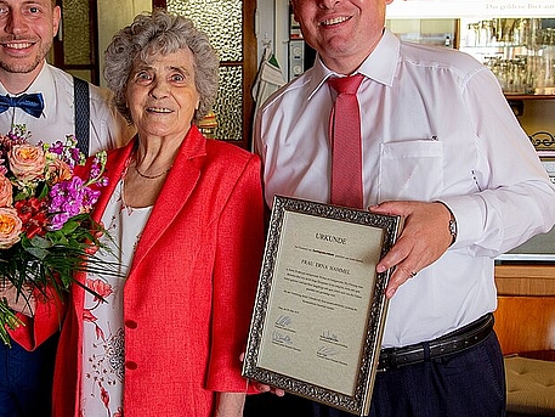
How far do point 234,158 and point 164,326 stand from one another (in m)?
0.42

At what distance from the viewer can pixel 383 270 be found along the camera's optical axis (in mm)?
1623

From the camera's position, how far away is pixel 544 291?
3.40m

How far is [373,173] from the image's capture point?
77.2 inches

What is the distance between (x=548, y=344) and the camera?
3019 mm

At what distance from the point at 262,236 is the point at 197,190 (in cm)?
19

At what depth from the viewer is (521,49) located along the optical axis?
6359mm

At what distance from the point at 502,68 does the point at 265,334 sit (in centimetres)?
498

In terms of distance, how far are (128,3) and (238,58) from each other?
339 cm

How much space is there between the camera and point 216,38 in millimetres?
6366

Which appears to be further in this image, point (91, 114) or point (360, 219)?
point (91, 114)

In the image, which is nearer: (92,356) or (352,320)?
(352,320)

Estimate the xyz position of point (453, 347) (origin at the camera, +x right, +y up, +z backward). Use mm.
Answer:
(409, -323, -1965)

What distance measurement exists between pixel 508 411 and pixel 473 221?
3.90 feet

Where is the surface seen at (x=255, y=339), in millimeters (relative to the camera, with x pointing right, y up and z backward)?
(-47, -283, -1796)

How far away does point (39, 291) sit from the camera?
6.45 ft

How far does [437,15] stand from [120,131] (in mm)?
1998

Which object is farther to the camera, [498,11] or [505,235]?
[498,11]

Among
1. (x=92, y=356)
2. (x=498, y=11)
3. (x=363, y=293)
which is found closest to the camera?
(x=363, y=293)

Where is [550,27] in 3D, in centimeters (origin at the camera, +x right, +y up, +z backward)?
(203, 135, -636)

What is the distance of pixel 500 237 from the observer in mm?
1879

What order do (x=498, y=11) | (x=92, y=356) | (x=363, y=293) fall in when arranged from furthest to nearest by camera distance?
(x=498, y=11)
(x=92, y=356)
(x=363, y=293)

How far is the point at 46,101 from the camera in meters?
2.27
